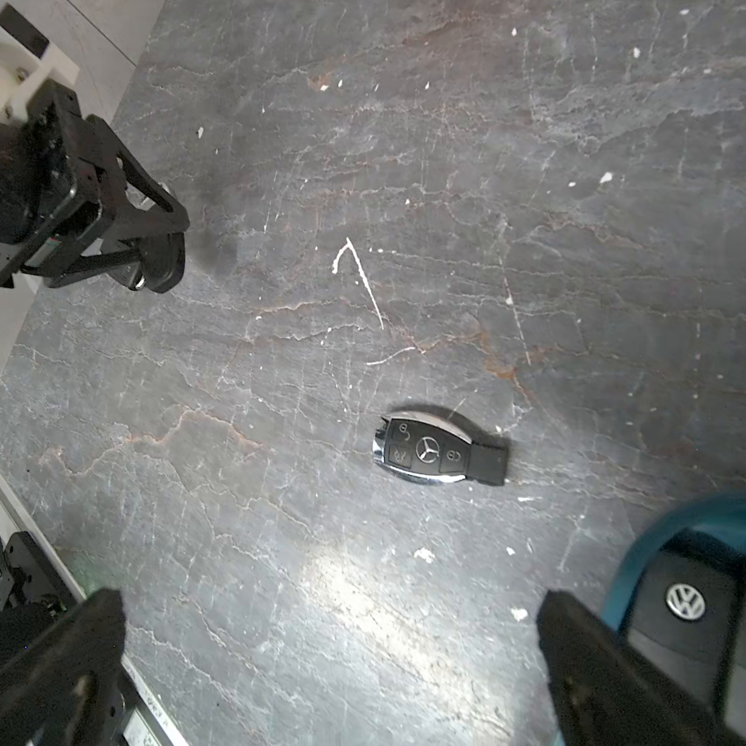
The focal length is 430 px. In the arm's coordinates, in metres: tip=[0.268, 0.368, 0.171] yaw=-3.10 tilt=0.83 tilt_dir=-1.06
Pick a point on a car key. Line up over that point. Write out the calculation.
Car key: pixel (425, 450)
Where the gripper would land: (468, 536)
Gap right in the picture ≈ -0.017 m
Gap up in the picture ≈ 0.043 m
Picture right, in the arm's axes = (cos(yaw), sin(yaw)) = (cos(-3.10), sin(-3.10)) = (-0.999, -0.042)
Picture up, in the arm's axes = (-sin(yaw), cos(yaw)) = (0.042, -0.999)
Move = gap right × picture right + gap up × picture up = -0.017 × (-0.999, -0.042) + 0.043 × (0.042, -0.999) = (0.019, -0.042) m
New position = tip + move = (0.268, 0.368) + (0.019, -0.042) = (0.287, 0.326) m
Length of the move = √(0.019² + (-0.042)²) = 0.046 m
Lined up before the move (within 0.02 m)? 0.046 ≥ 0.02, so no
